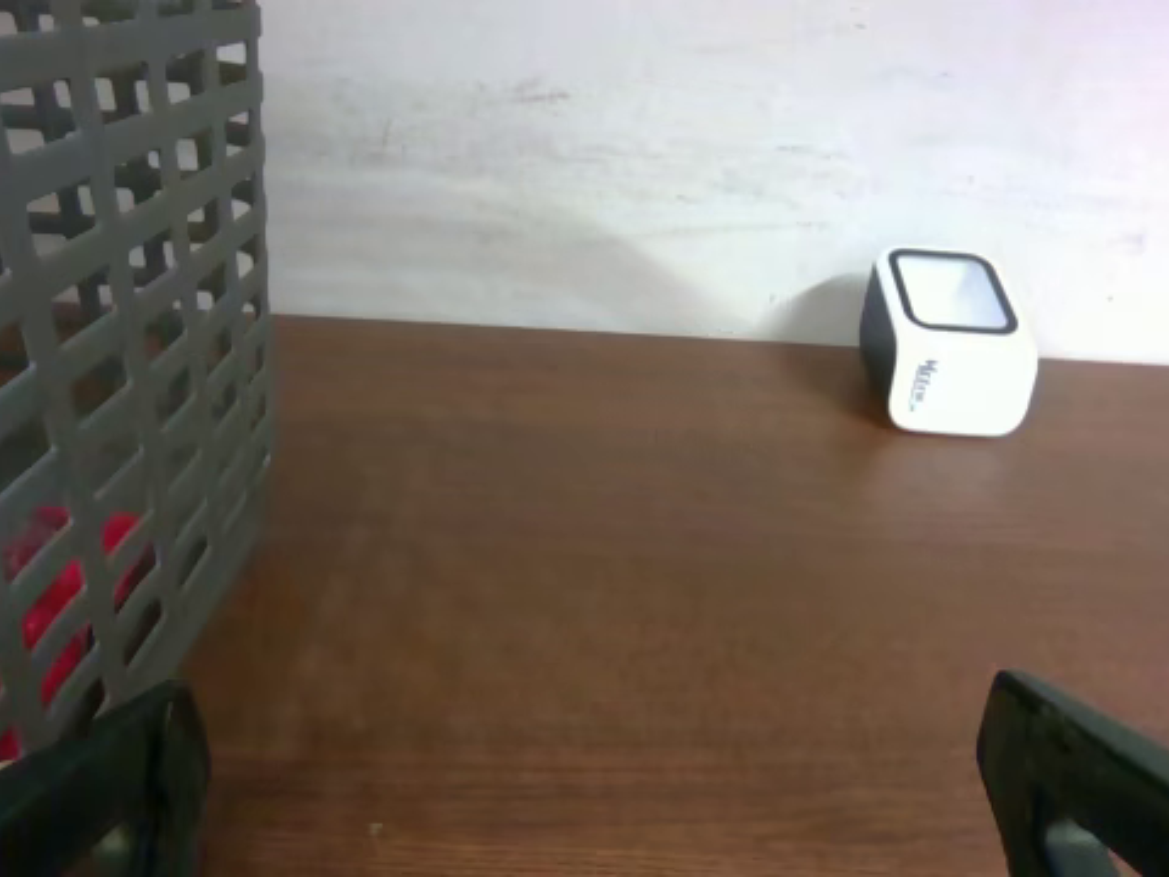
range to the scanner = 49 centimeters
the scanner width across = 11 centimeters
